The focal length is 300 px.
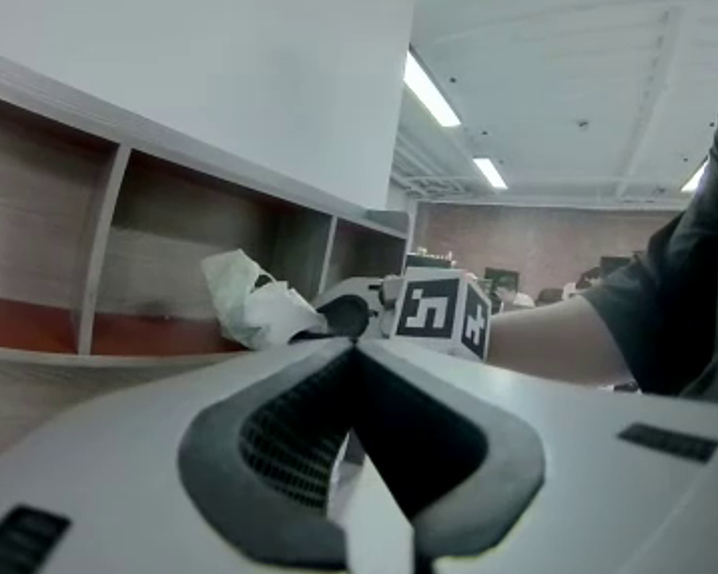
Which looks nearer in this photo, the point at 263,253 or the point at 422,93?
the point at 263,253

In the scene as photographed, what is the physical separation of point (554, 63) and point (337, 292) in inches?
119.94

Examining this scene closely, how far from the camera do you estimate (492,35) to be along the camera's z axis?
1776mm

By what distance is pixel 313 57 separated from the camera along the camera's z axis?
50.3cm

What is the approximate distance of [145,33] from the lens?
10.23 inches

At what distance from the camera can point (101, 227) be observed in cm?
22.3

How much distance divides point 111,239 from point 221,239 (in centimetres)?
16.9

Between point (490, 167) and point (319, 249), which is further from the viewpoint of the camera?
point (490, 167)

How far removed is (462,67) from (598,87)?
1415mm

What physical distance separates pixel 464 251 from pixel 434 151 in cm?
191.4

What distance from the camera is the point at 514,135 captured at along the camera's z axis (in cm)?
336.3

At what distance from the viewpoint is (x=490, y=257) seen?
5.12 meters

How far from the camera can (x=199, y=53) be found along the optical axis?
1.078ft

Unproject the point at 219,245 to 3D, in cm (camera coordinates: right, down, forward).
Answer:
(-22.5, -5.9, 46.2)

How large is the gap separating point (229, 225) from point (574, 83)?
3337 mm

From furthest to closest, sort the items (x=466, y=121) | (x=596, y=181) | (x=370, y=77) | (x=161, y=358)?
(x=596, y=181) > (x=466, y=121) > (x=370, y=77) > (x=161, y=358)

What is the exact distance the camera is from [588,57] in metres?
1.72

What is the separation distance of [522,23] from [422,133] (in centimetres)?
219.6

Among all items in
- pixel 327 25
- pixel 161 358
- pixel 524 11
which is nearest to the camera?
pixel 161 358

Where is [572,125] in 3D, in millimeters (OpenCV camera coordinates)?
(2602, -1762, 2818)

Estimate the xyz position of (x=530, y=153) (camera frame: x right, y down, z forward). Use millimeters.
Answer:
(2540, -1812, 3763)

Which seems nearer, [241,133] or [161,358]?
[161,358]

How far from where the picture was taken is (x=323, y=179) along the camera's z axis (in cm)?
61.4
